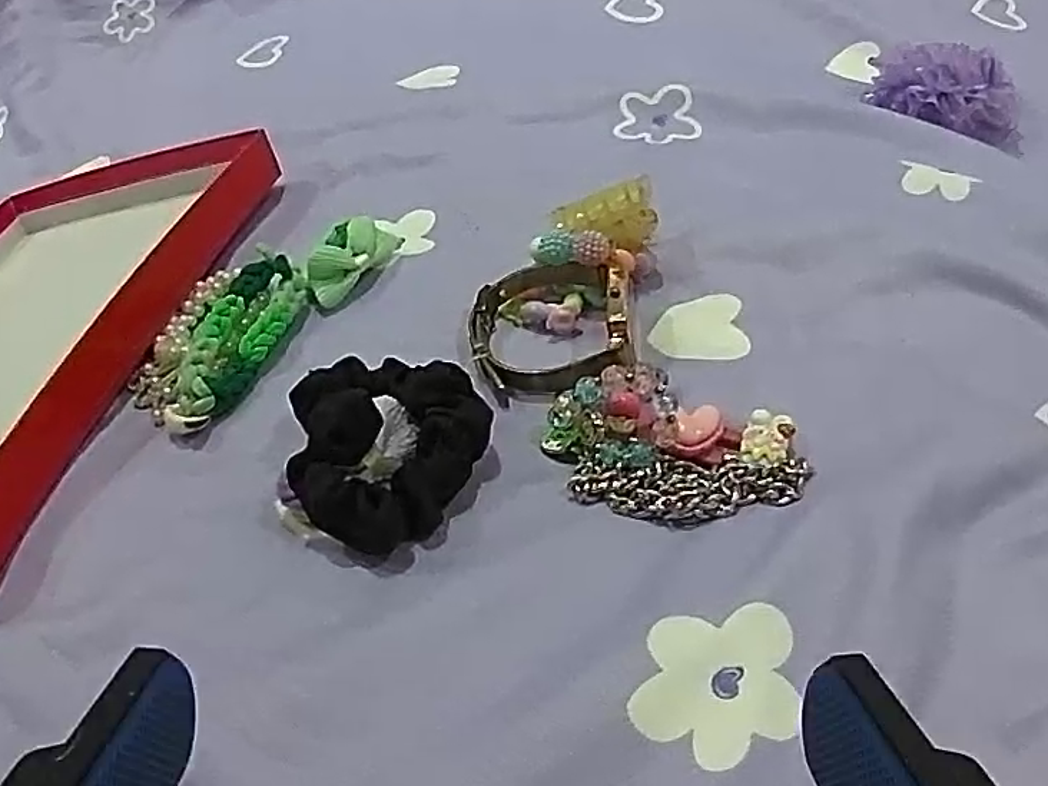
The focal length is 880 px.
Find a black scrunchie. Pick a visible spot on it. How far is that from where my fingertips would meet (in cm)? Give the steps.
Where the fingertips would meet: at (498, 663), depth ≈ 12.9 cm
Black scrunchie: at (372, 514), depth ≈ 23.5 cm
Forward = object depth − fingertip depth = 23.5 − 12.9 = 10.6 cm
Right of the fingertips ≈ -3.3 cm
Down from the fingertips ≈ -1.1 cm
Straight-line distance = √(forward² + right² + down²) = √(10.6² + (-3.3)² + (-1.1)²) = 11.2 cm
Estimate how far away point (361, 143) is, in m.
0.44
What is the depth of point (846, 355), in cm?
27.8
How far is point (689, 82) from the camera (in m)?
0.43
